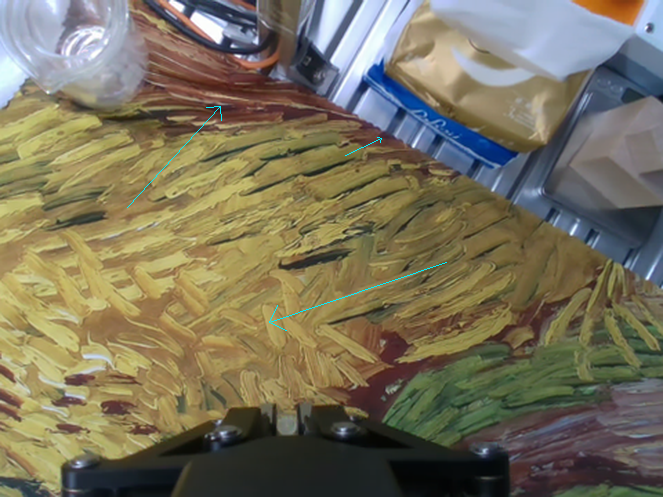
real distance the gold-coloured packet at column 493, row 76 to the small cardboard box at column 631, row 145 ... 0.115 m
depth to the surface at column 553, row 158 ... 0.555 m
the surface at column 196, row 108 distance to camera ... 0.516 m
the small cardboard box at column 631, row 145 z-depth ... 0.477 m
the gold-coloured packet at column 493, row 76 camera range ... 0.467 m
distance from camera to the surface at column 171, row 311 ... 0.518 m
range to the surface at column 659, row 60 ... 0.504 m
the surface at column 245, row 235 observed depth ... 0.525 m
